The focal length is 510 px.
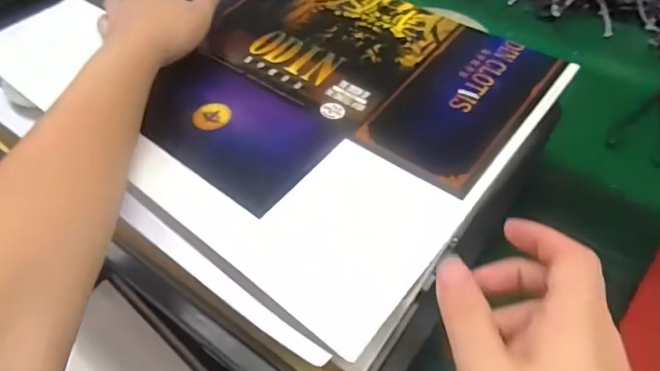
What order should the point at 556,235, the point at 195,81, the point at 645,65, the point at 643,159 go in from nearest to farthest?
the point at 556,235 < the point at 195,81 < the point at 643,159 < the point at 645,65

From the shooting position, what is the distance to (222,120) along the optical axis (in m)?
0.416

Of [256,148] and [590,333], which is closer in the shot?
[590,333]

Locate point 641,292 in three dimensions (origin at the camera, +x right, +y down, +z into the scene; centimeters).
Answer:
(22.6, 7.6, 41.3)

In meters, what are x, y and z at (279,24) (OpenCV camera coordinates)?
(-0.052, -0.160, 0.493)

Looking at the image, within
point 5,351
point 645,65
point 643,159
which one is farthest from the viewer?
point 645,65

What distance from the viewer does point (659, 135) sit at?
1.871 ft

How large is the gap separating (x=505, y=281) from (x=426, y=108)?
158 millimetres

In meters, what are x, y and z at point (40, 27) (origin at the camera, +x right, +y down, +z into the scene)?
(-0.328, -0.179, 0.533)

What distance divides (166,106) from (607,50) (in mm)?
568

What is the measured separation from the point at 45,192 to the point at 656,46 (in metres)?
0.713

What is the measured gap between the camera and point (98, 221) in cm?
31.9

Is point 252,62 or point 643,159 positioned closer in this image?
point 252,62

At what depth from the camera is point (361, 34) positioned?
47.4 centimetres

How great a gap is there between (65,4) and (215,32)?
0.213m

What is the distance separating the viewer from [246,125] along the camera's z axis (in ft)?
1.358

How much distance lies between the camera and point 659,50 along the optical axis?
672 mm

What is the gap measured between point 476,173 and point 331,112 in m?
0.121

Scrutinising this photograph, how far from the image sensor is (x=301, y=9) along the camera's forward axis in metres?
0.506

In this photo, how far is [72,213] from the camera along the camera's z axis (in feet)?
0.976

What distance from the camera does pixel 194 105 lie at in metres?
0.424

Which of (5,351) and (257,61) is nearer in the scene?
(5,351)

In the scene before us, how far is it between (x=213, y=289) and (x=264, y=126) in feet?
0.453
